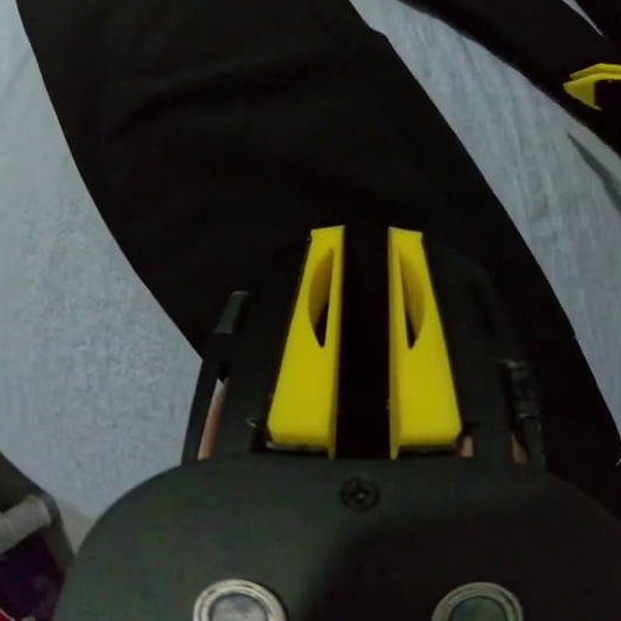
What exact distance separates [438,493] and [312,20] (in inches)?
11.04

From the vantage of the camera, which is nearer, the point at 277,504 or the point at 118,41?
the point at 277,504

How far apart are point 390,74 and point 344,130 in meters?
0.06

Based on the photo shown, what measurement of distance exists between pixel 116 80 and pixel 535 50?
0.38m

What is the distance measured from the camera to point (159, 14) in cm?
17.6

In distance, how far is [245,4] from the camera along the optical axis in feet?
0.58

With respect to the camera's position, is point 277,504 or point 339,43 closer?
point 277,504

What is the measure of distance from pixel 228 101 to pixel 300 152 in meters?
0.06

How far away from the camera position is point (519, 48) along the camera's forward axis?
0.20 metres

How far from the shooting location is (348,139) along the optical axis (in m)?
0.18

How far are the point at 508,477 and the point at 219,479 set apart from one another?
0.05 meters

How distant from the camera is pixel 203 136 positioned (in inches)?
7.03

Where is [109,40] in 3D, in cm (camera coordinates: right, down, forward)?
(-17.5, -20.0, 17.7)

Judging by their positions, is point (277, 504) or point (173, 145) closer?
point (277, 504)

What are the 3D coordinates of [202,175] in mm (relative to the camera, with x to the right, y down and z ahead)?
(-67, -78, 181)

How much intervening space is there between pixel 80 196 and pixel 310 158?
16.5 centimetres

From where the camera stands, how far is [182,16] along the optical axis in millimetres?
176

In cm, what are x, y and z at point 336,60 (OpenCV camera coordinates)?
(1.2, -17.0, 18.0)

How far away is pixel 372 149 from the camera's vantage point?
0.18 metres

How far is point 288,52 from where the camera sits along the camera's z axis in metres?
0.17

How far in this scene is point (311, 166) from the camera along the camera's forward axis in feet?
0.59
